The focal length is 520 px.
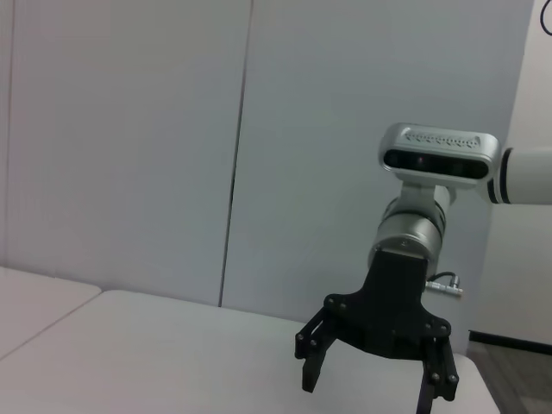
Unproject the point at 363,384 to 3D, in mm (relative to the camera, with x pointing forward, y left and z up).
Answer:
(683, -120, -225)

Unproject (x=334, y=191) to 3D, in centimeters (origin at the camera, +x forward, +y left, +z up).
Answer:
(82.2, -10.0, 3.1)

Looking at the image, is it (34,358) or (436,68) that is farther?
(436,68)

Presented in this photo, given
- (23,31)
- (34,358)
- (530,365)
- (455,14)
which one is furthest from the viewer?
(530,365)

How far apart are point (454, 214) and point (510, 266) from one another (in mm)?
1679

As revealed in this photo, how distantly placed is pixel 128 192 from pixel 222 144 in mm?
181

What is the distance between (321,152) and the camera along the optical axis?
0.81 metres

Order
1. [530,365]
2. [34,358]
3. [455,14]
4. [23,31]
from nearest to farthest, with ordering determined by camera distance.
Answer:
[34,358], [455,14], [23,31], [530,365]

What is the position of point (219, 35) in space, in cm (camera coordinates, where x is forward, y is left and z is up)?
(80.6, 7.8, 26.7)

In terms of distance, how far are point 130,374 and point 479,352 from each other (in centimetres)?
201.5

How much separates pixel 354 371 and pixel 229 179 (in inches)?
13.65

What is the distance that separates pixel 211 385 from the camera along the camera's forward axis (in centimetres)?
62.8

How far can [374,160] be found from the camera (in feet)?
2.64

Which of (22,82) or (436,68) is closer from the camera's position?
(436,68)

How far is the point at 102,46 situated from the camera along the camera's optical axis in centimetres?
83.9

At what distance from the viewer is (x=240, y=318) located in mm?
841

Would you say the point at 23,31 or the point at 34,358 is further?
the point at 23,31

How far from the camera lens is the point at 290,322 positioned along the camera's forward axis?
33.50 inches

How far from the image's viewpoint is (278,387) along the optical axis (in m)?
0.64

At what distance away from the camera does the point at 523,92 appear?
2.05m

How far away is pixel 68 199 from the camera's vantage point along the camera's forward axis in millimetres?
894

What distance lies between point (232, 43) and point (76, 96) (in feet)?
0.89

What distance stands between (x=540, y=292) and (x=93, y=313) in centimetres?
207.5
